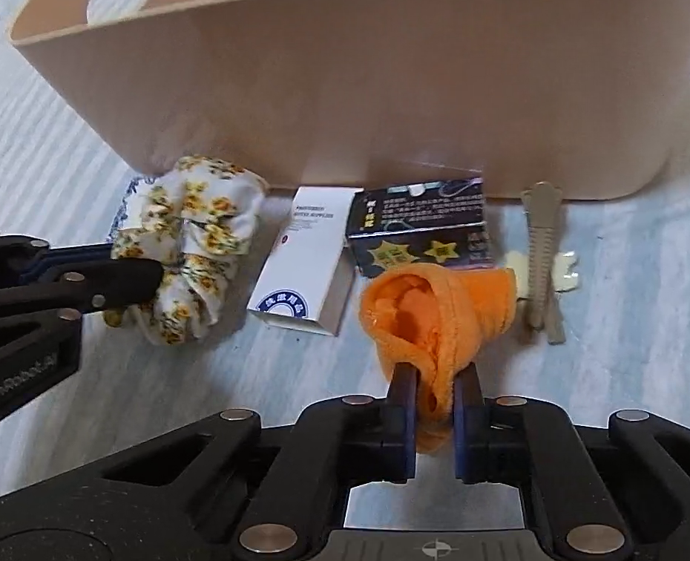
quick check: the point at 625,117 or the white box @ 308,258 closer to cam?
point at 625,117
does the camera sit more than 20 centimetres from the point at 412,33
No.
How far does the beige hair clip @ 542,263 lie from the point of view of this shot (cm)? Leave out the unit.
18.4
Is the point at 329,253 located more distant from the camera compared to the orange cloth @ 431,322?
Yes.
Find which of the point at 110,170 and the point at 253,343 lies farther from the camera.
point at 110,170
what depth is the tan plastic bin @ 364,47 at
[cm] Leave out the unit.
14.8
